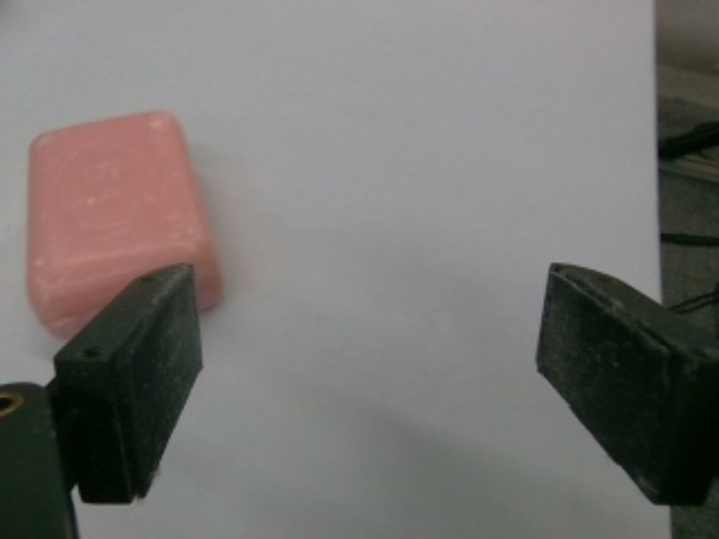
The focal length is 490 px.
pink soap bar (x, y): column 117, row 212
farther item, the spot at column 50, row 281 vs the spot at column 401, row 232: the spot at column 401, row 232
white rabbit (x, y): can't see any white rabbit
